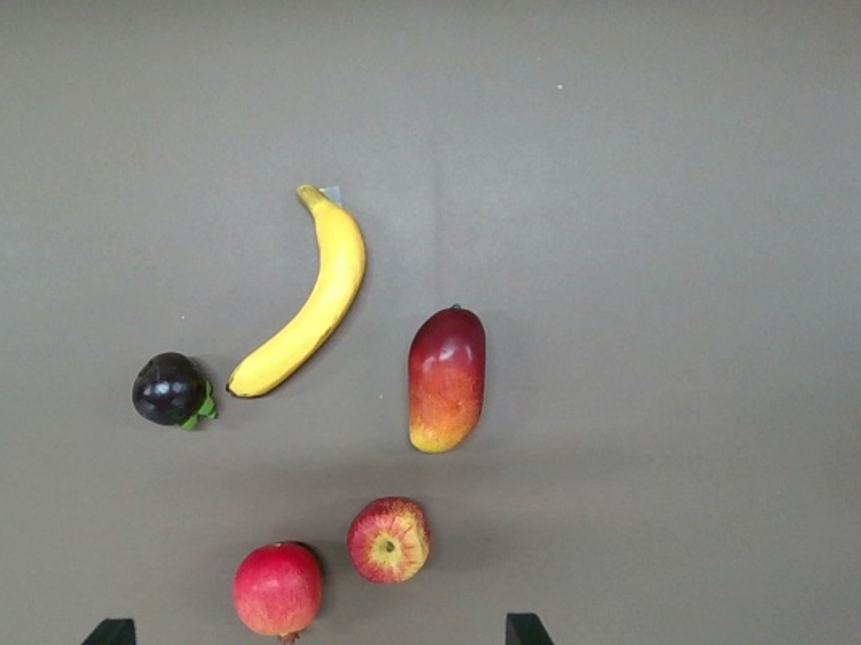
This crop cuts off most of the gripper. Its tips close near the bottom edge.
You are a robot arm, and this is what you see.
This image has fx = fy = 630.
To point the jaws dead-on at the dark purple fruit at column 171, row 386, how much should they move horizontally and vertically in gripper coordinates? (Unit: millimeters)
The in-plane displacement from the gripper axis to the dark purple fruit at column 171, row 386 amounts to 149 millimeters to the left and 38 millimeters up.
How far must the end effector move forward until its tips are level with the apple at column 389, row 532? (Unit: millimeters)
338 millimeters ahead.
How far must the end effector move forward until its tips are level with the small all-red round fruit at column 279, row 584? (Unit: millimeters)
343 millimeters ahead.
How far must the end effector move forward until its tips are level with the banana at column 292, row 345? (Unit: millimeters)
362 millimeters ahead.
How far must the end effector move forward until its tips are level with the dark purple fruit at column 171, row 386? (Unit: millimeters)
354 millimeters ahead.
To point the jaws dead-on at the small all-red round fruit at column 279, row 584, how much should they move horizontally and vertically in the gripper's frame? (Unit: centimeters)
It's 6.1 centimeters to the left and 12.6 centimeters down in the gripper's frame.
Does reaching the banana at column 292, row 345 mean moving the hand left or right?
The banana at column 292, row 345? left.
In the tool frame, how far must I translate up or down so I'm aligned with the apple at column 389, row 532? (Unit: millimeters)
The up/down move of the end effector in its own frame that lines it up with the apple at column 389, row 532 is 80 millimeters down.
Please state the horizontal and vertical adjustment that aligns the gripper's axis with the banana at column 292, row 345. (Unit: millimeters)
The in-plane displacement from the gripper axis to the banana at column 292, row 345 amounts to 50 millimeters to the left and 71 millimeters up.
